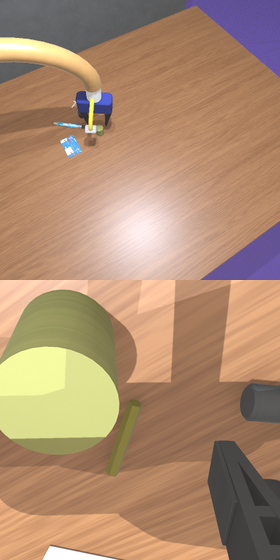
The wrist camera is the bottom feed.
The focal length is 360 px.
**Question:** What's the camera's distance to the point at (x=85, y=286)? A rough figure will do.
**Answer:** 11cm

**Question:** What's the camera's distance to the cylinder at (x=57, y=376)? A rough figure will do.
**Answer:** 8cm

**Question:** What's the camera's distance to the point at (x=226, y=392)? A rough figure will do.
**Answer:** 13cm

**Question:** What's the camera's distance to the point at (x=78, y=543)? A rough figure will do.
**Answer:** 18cm

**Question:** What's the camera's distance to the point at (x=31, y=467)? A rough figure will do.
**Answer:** 15cm

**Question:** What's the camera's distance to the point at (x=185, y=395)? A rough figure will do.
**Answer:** 13cm

